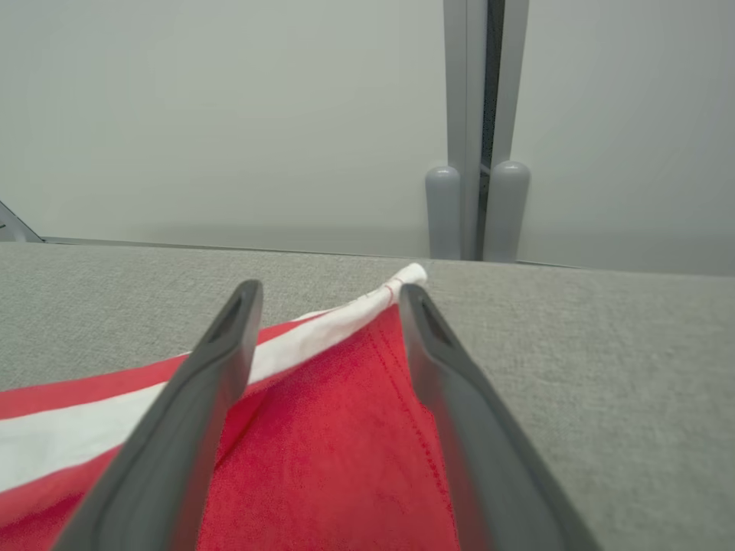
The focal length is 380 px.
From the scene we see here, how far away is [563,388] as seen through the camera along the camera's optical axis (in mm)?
147

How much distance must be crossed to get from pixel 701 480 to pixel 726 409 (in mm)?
31

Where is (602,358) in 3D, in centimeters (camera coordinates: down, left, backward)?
(3.3, -9.2, -15.3)

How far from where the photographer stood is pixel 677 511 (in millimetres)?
116

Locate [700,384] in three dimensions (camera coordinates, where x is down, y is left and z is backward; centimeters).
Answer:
(4.0, -12.1, -14.3)

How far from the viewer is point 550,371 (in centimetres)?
15.2

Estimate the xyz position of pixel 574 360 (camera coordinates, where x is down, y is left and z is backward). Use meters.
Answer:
(0.033, -0.081, -0.154)

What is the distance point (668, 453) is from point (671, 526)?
2.3cm

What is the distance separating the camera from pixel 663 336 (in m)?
0.157

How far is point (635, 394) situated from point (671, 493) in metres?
0.034

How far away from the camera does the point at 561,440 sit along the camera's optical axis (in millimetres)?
133

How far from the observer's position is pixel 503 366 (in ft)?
0.502

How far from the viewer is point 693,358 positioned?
0.150 m

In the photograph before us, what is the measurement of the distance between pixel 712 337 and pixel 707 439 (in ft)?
0.150

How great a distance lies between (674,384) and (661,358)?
1.1 cm

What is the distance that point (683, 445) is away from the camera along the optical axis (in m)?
0.129

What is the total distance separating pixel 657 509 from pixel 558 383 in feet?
0.151

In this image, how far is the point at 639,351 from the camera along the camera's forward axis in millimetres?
153
